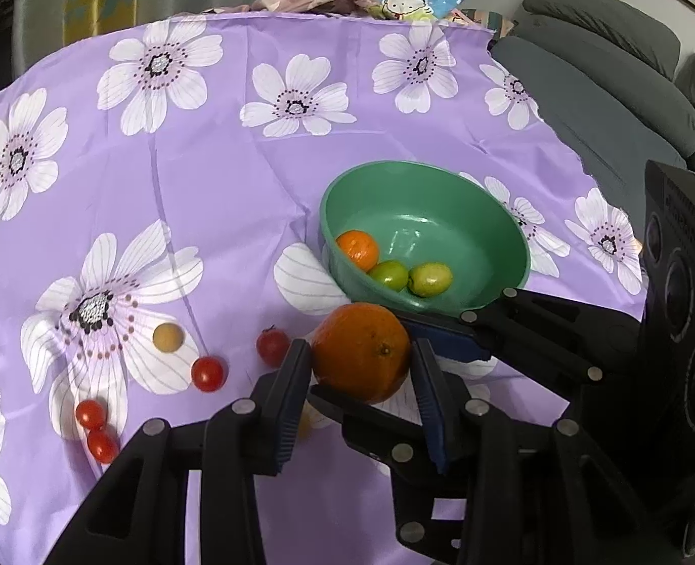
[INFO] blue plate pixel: Not in this picture
